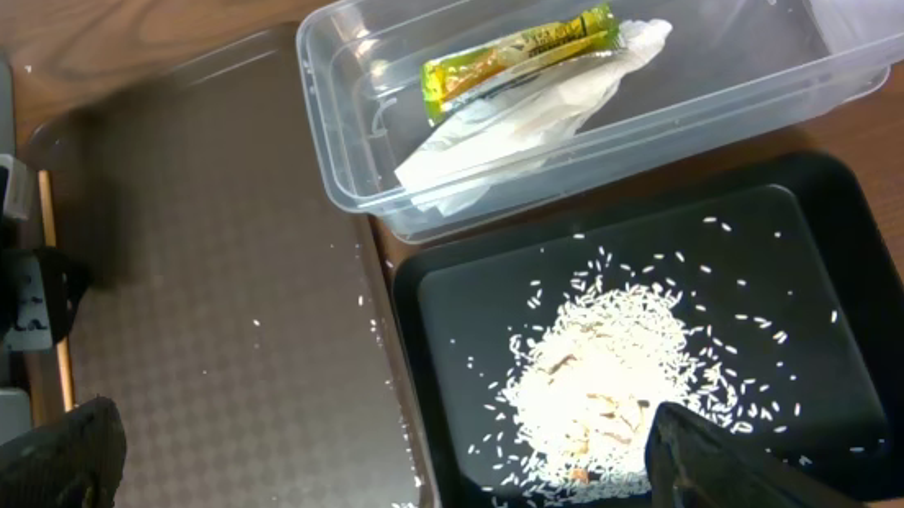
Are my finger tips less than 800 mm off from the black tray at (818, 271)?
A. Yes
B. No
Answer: A. Yes
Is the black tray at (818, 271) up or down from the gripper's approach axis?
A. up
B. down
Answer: B. down
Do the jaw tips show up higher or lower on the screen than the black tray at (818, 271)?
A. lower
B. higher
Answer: A. lower
